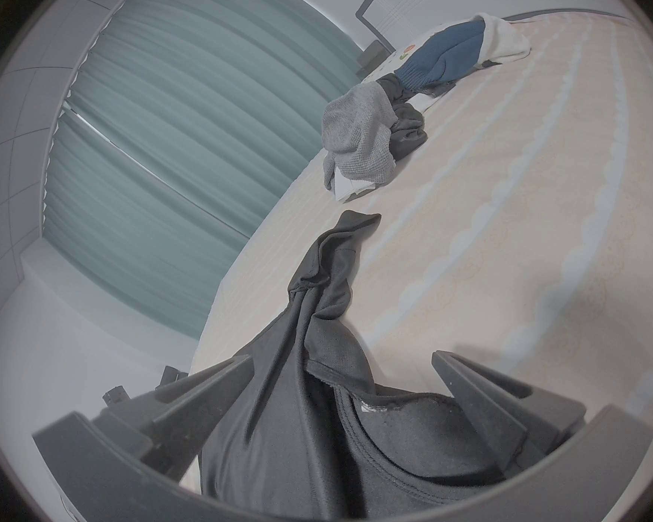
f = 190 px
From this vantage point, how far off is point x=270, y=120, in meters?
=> About 1.129 m.
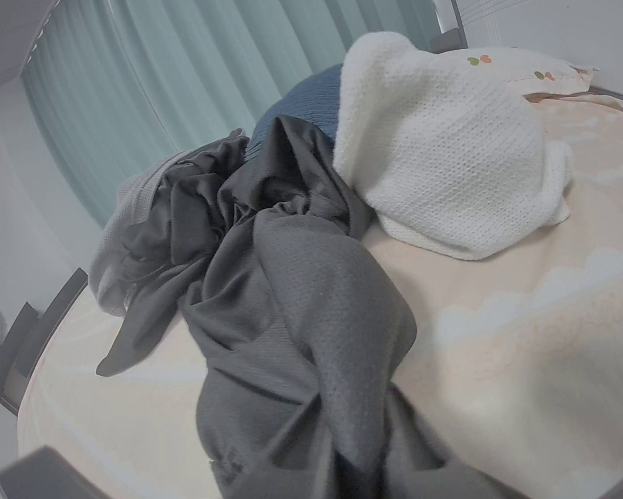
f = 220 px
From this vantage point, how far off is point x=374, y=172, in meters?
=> About 0.111 m.
